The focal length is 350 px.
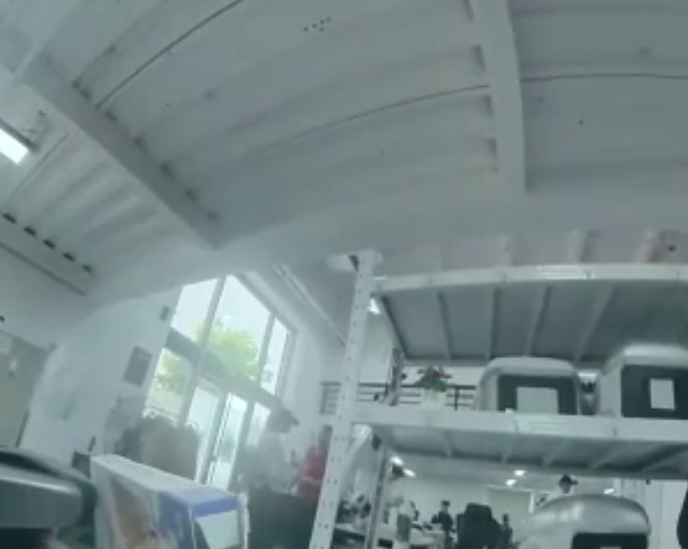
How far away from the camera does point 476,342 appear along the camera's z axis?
4.469ft

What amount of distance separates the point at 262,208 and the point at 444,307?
1.571 m

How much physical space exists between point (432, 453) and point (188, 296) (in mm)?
4139

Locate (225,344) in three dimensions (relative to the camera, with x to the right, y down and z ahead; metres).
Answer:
(-1.666, 0.949, 4.700)

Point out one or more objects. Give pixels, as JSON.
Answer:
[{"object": "package", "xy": [146, 510]}]

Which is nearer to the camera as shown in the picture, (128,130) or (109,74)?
(109,74)

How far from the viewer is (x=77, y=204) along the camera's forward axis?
2.301 metres

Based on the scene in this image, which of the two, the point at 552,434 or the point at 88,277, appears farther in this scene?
the point at 88,277

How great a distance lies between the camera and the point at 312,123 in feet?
6.120

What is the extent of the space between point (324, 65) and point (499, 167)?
3.170ft

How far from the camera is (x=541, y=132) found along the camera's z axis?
172.5 cm

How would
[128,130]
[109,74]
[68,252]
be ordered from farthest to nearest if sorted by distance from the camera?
[68,252], [128,130], [109,74]

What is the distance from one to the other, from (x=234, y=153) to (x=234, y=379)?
353.0 cm

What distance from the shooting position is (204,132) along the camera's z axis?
1913mm

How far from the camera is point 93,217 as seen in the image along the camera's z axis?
2.436 meters

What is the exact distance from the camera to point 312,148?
1992mm

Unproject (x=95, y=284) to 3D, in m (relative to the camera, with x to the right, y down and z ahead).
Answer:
(-2.449, -0.033, 3.019)

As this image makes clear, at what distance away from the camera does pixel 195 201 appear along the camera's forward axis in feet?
7.672
